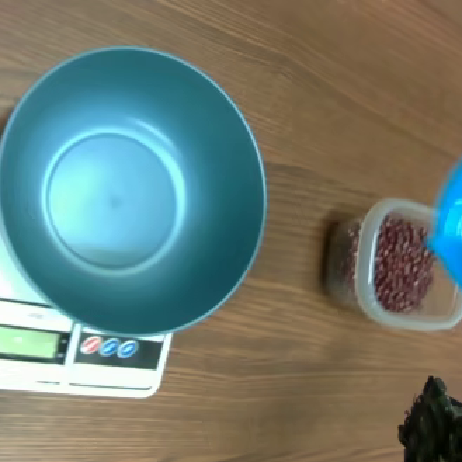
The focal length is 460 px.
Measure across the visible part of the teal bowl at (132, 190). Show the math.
Real size ~ 16.6 cm
Edge pixels: (95, 51), (165, 332)
Apparent size = sqrt((165 - 95)**2 + (332 - 51)**2) = 290 px
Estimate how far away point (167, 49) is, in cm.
38.3
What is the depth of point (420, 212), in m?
0.440
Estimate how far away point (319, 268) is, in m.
0.471
